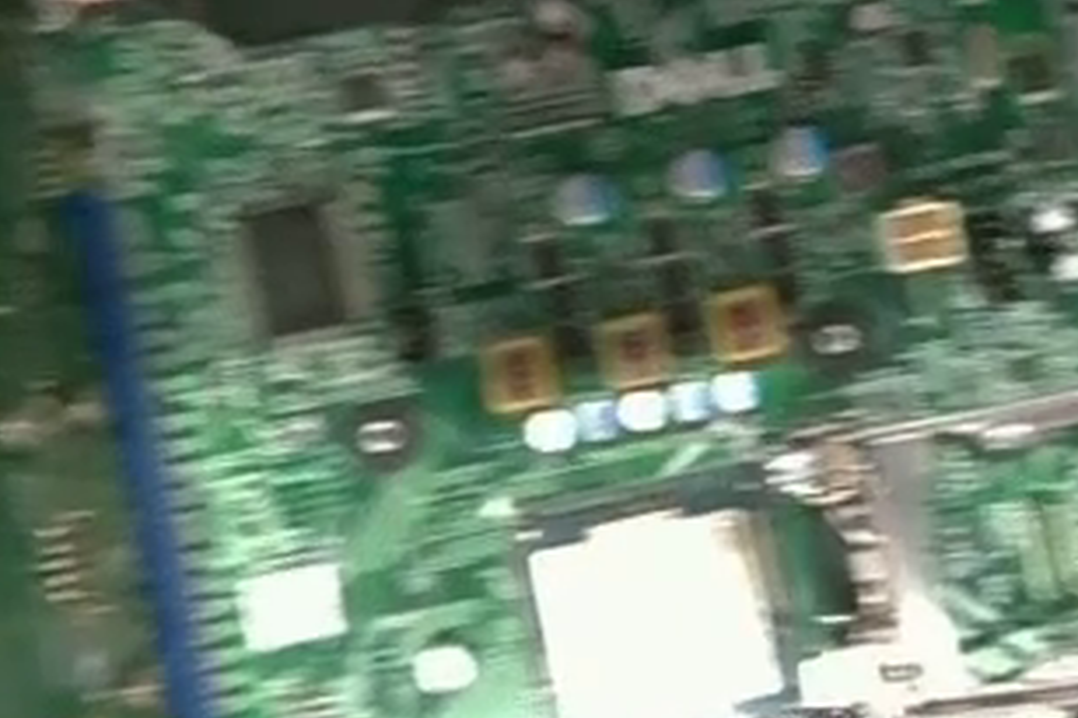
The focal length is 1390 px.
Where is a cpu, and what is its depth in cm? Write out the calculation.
Position in the image: (659, 621)
Edges: (545, 651), (767, 601)
Apparent size = sqrt((767 - 545)^2 + (651 - 601)^2) = 228 px
True size ≈ 3.6 cm
Depth = focal length * true size / apparent size = 1390 * 3.6 / 228 = 21.9 cm
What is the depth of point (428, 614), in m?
0.22
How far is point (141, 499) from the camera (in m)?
0.21
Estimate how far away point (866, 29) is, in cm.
22.8
